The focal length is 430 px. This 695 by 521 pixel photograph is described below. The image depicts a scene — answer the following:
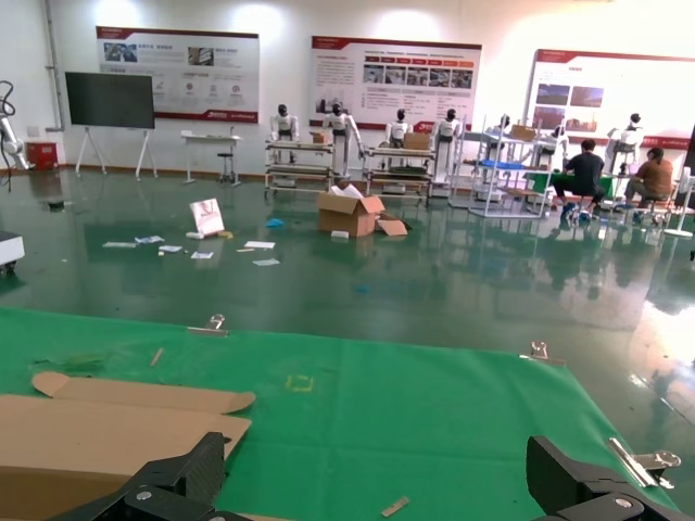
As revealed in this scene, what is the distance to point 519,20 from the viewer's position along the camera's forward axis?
20.946 ft

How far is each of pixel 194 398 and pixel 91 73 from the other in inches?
329.96

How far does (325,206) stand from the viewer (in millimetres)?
4433

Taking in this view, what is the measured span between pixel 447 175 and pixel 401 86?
5.266 ft

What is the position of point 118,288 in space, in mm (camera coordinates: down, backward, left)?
(166, -2822, 1541)

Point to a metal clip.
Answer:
(217,321)

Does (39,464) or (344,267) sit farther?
(344,267)

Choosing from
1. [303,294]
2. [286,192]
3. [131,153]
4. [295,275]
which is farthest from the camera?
[131,153]

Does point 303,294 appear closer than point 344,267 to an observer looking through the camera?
Yes

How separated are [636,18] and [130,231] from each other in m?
7.511

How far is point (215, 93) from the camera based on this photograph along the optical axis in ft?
23.219

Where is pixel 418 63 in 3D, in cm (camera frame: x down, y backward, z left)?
(-314.7, -666.3, -108.2)

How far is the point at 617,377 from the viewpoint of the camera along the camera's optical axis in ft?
7.477

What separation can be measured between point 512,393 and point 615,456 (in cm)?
15.2

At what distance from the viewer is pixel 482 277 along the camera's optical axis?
12.069ft

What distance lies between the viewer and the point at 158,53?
6981mm

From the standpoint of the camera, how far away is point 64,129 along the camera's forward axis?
24.130 ft

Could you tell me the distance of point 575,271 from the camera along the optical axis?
4.031 metres
